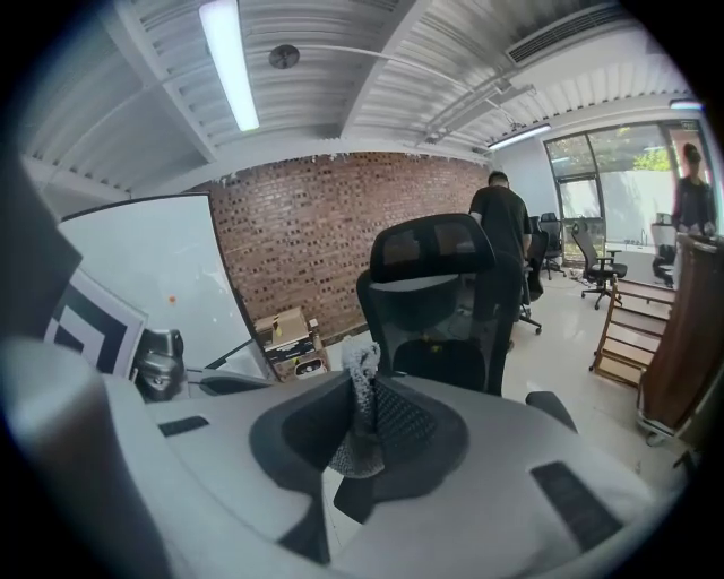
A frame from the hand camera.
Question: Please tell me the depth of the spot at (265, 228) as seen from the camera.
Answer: 1.61 m.

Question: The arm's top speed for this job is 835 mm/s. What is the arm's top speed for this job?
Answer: 835 mm/s

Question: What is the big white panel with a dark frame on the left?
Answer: A whiteboard

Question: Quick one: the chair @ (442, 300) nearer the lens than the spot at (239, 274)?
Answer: Yes.

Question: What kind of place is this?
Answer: An office-like room

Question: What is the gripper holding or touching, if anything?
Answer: A grey, speckled object, not clear what

